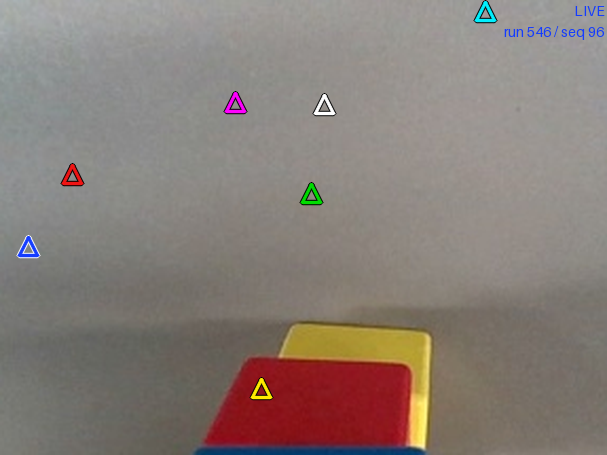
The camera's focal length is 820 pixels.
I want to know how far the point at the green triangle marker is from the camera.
about 275 millimeters

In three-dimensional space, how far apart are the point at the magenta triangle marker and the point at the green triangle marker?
about 38 millimeters

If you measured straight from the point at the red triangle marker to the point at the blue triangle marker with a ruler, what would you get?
about 33 millimeters

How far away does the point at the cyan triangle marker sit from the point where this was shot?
about 250 millimeters

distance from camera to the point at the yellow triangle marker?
about 221 millimeters

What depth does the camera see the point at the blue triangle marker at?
about 298 millimeters

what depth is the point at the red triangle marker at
about 288 millimeters

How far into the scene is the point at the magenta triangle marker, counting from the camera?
about 271 millimeters

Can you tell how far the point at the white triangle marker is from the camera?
about 266 millimeters

